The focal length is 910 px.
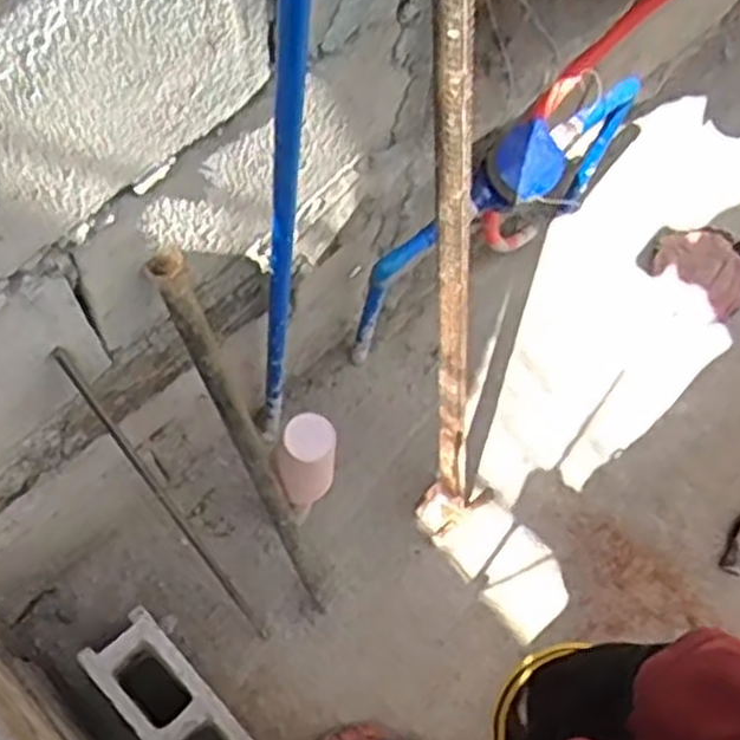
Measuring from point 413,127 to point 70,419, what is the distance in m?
0.449

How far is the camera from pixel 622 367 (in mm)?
1383

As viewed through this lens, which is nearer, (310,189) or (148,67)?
(148,67)

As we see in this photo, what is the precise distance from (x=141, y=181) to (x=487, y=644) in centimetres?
83.6

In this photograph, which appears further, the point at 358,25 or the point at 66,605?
the point at 66,605

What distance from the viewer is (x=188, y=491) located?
4.106 ft

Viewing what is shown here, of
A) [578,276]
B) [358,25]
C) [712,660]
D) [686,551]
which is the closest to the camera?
[712,660]

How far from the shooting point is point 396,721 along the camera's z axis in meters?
1.187

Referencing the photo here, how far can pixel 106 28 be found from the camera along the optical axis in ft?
1.780

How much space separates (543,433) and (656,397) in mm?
177

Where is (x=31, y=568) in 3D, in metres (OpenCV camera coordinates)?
(-0.446, 0.260, 1.157)

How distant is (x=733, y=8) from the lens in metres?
1.447

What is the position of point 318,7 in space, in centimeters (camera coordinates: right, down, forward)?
(-4.0, -26.8, 70.9)

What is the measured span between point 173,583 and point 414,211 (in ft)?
1.914

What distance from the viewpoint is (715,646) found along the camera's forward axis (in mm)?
555

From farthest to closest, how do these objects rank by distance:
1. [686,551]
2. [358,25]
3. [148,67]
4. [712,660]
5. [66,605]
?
[686,551], [66,605], [358,25], [148,67], [712,660]

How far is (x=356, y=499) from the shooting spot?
1.281 metres

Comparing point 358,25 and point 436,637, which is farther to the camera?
point 436,637

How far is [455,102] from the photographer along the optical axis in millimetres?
731

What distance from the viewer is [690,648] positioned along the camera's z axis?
57.2 centimetres

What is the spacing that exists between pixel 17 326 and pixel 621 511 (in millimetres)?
915

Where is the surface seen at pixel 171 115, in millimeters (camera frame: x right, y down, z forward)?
(-138, -176, 647)

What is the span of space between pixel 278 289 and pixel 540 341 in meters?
0.593
